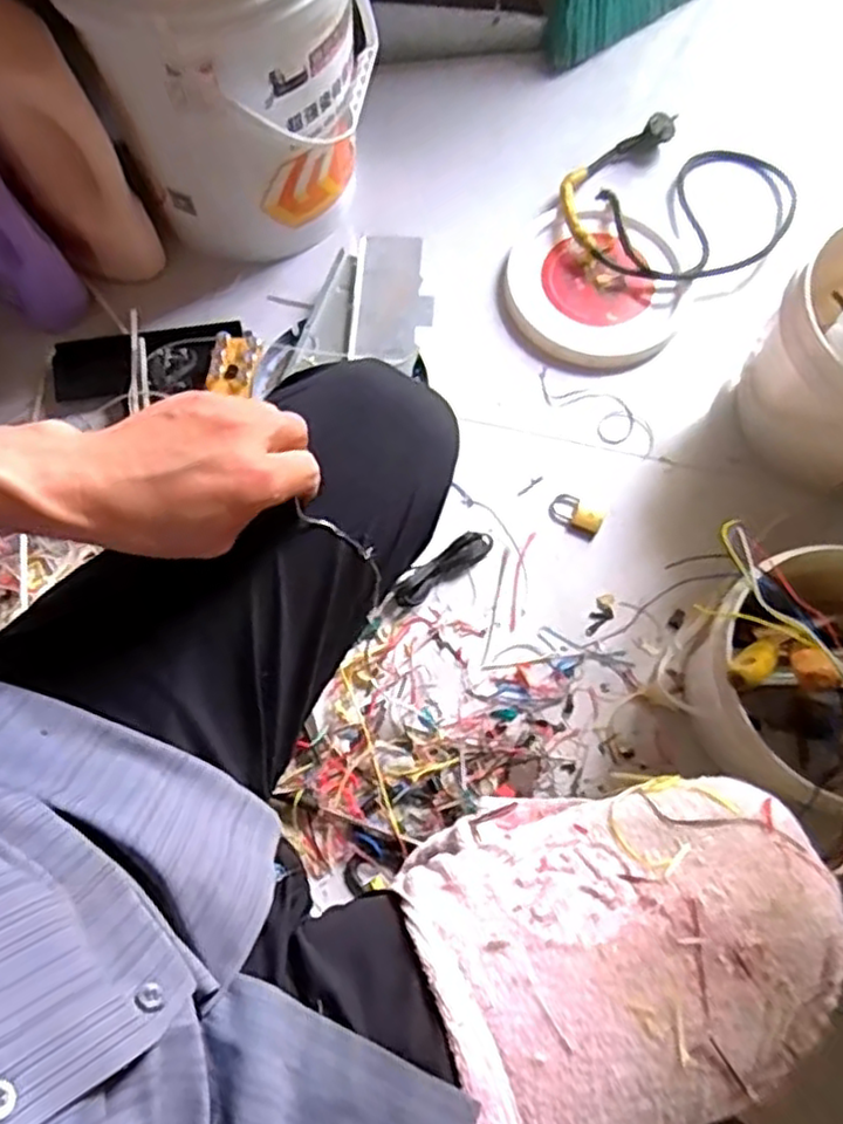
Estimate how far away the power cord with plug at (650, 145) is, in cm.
100.4
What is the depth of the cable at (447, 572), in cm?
86.1
